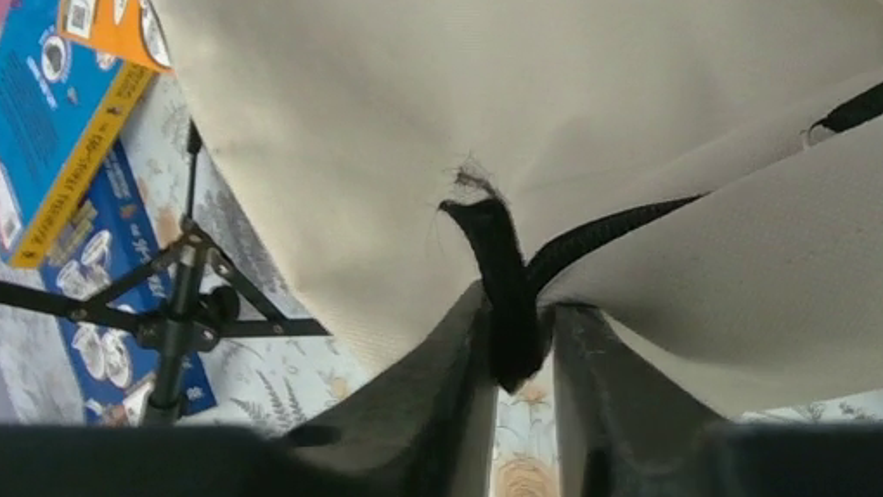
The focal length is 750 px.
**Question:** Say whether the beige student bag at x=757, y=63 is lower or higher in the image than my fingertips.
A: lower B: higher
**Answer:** B

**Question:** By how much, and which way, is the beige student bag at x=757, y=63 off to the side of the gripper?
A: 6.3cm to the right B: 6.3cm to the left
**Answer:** A

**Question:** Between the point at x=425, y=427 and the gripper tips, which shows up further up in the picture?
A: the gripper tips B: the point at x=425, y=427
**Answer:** A

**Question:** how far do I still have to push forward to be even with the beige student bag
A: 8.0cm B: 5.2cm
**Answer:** A

